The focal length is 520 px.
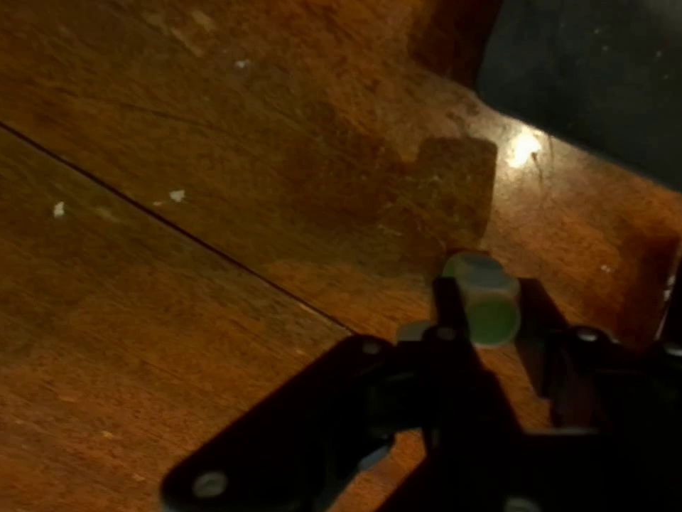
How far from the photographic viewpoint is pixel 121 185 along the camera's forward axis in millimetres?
184

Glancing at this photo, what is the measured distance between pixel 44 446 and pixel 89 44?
0.162 metres

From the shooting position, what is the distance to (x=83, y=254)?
7.61 inches

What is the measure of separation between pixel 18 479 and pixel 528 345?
0.724 ft

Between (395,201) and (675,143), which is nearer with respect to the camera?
(675,143)

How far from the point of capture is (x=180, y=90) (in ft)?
0.562

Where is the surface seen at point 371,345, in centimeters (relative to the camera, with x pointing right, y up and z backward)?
(0.7, -2.0, -11.9)

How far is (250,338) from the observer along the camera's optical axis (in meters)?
0.208

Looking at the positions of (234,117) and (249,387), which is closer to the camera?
(234,117)

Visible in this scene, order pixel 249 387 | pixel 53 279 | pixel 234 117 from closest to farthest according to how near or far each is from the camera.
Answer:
pixel 234 117, pixel 53 279, pixel 249 387

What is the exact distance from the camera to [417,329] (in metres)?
0.174

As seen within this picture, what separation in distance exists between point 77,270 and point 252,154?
77mm

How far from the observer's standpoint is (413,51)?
167 millimetres

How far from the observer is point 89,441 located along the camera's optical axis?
22.7 centimetres

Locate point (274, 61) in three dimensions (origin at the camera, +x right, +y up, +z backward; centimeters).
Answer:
(-2.1, 6.1, -16.8)

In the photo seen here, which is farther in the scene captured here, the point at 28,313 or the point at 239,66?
the point at 28,313

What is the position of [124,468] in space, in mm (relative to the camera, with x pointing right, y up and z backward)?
(-92, -92, -234)

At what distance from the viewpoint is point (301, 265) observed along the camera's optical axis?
0.196m

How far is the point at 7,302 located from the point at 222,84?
113mm

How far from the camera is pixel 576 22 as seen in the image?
0.486 feet

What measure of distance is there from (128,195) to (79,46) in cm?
4.7

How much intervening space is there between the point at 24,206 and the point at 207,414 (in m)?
0.104

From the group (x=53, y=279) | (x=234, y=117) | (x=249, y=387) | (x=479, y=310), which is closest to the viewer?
(x=479, y=310)
